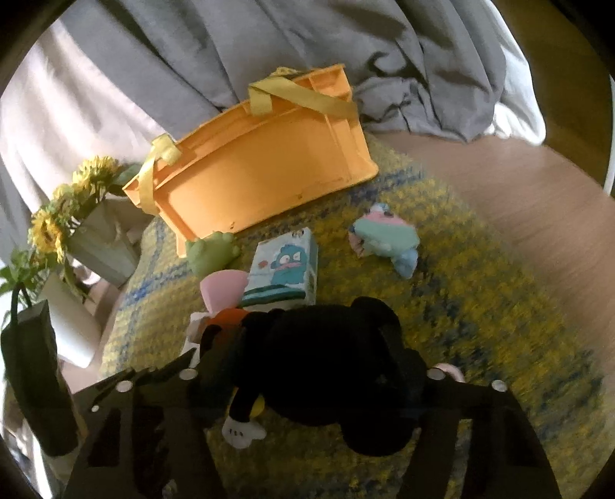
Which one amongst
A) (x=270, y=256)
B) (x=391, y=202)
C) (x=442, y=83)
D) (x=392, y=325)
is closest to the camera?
(x=392, y=325)

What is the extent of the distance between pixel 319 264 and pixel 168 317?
0.618 ft

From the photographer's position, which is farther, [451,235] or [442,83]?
[442,83]

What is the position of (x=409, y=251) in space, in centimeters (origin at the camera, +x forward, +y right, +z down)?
(15.1, 6.6, -0.8)

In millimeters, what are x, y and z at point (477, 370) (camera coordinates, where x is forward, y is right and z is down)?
(99, 94, 60)

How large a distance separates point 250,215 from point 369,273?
6.64 inches

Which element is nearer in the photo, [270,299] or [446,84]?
[270,299]

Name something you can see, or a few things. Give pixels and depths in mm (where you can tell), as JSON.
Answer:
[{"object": "round wooden table", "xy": [519, 200]}, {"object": "black plush mouse", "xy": [327, 353], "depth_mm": 87}]

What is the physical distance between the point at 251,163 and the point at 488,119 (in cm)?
34.6

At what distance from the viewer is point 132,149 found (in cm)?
36.3

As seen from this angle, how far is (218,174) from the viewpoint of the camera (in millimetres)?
234

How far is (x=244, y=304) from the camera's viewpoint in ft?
0.56

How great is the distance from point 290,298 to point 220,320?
0.182 ft

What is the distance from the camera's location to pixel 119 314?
0.976 feet

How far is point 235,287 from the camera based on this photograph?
0.638ft

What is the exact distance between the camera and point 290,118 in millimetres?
201

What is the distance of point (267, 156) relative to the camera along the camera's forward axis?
22.9 centimetres

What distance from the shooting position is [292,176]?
0.825 ft
